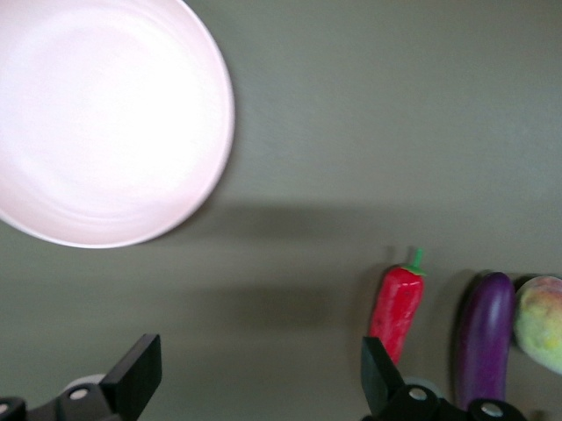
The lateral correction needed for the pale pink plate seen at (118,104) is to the left.
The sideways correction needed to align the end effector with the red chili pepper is 10 cm right.
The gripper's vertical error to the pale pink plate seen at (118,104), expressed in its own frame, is 14 cm up.
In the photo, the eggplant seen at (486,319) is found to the right of the gripper.
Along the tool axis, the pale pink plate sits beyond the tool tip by 10 cm.
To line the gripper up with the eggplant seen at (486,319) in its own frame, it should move 18 cm right and 3 cm down.
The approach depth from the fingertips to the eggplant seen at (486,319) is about 11 cm.
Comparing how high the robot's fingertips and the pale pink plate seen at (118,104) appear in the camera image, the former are lower.
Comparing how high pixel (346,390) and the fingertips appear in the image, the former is lower.
